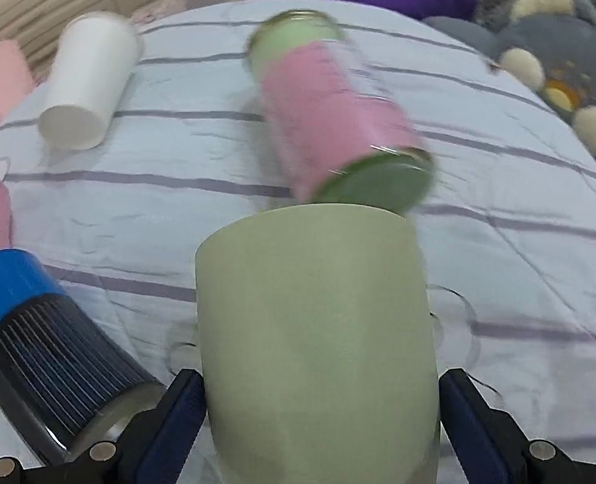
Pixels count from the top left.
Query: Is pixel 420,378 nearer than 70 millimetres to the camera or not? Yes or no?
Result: no
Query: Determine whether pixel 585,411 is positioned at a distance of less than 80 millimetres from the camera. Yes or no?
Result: no
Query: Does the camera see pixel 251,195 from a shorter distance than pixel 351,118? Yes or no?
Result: no
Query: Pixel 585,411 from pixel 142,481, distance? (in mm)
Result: about 201 millimetres
